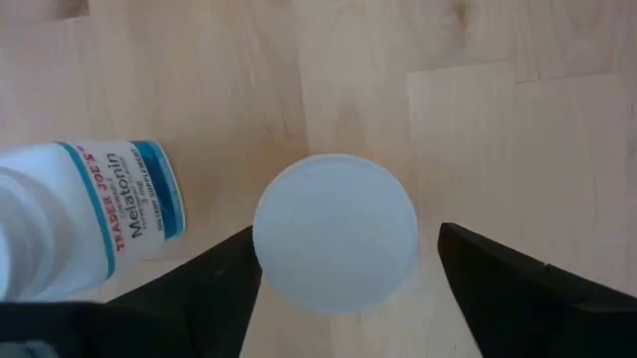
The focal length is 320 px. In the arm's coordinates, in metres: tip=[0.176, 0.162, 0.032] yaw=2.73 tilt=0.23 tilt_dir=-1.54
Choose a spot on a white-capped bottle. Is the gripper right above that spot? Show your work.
White-capped bottle: at (335, 234)
Spot straight below the gripper: (351, 235)
Offset right in the image ≈ -0.004 m
Offset up in the image ≈ 0.007 m
Image right, in the arm's axes = (cos(yaw), sin(yaw)) = (cos(2.73), sin(2.73)) = (-0.916, 0.400)
Image up, in the arm's axes = (-sin(yaw), cos(yaw)) = (-0.400, -0.916)
Move = offset right × image right + offset up × image up = -0.004 × (-0.916, 0.400) + 0.007 × (-0.400, -0.916) = (0.001, -0.008) m
Goal = tip + move = (0.176, 0.162) + (0.001, -0.008) = (0.177, 0.154) m
Length of the move = √(0.001² + (-0.008)²) = 0.008 m
Lined up (within 0.02 m)? 0.008 < 0.02, so yes
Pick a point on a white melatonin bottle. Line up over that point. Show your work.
White melatonin bottle: at (85, 213)
Spot straight below the gripper: (351, 235)
Offset right in the image ≈ -0.081 m
Offset up in the image ≈ 0.010 m
Image right, in the arm's axes = (cos(yaw), sin(yaw)) = (cos(2.73), sin(2.73)) = (-0.916, 0.400)
Image up, in the arm's axes = (-sin(yaw), cos(yaw)) = (-0.400, -0.916)
Move = offset right × image right + offset up × image up = -0.081 × (-0.916, 0.400) + 0.010 × (-0.400, -0.916) = (0.070, -0.042) m
Goal = tip + move = (0.176, 0.162) + (0.070, -0.042) = (0.246, 0.120) m
Length of the move = √(0.070² + (-0.042)²) = 0.082 m
Lined up to begin with (within 0.02 m)? 0.082 ≥ 0.02, so no
